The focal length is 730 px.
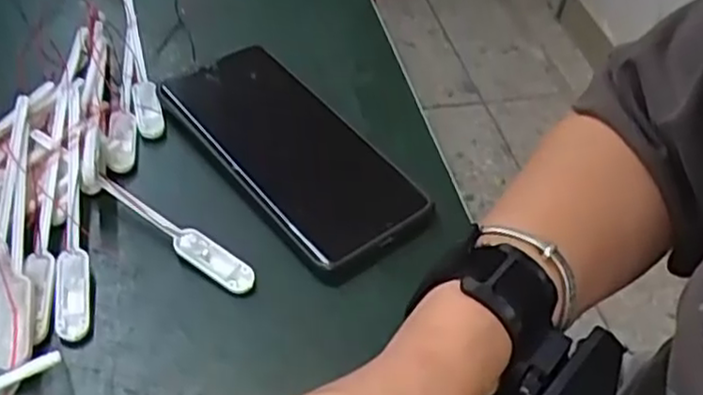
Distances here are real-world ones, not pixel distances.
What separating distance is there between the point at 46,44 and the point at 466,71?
51.41 inches

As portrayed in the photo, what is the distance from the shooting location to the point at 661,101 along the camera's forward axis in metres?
0.337

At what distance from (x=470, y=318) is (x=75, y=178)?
0.213 meters

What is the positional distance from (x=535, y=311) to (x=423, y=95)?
1.265 meters

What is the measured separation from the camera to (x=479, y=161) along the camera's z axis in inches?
57.76

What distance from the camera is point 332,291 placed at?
13.84 inches

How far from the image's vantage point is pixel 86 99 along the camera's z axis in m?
0.413

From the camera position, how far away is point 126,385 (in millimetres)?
312

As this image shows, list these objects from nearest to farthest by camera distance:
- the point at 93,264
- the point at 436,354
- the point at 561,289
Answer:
the point at 436,354
the point at 561,289
the point at 93,264

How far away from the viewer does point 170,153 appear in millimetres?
409

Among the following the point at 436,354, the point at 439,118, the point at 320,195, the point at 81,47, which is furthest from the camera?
the point at 439,118

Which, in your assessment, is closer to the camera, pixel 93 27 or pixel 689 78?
pixel 689 78

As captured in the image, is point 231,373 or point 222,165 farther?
point 222,165

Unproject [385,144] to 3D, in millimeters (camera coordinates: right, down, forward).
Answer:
(19, -30, 410)

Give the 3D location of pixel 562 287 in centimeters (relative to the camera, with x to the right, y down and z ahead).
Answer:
(8.8, 3.7, 30.4)

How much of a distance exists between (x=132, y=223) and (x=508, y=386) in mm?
200

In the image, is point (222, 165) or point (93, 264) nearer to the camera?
point (93, 264)

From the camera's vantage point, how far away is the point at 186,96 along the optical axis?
42.0 cm

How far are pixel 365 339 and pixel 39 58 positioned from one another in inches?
10.77

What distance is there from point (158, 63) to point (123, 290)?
0.172m

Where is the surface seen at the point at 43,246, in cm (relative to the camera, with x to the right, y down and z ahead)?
(-14.4, 2.3, 34.1)

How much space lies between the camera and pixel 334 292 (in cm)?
35.2

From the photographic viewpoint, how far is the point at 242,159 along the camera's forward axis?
15.33 inches
